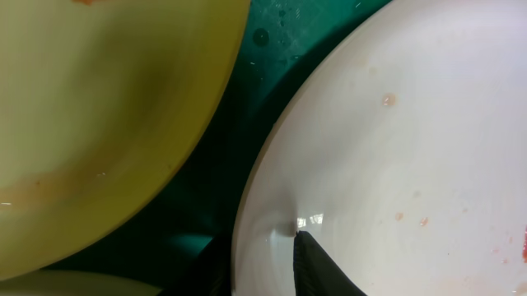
### Should the operator aim the camera further left or right to push the pale yellow-green plate near (x=116, y=65) out of the frame sooner?
Options: right | left
right

### Reading the photo left to right like a line of English text, do you come to the pale yellow-green plate near (x=116, y=65) before or after the photo's centre?
Options: before | after
before

### To get the white plate near (x=372, y=168) more centred, should the arm rotate the camera a bit right?
Options: yes | no
yes

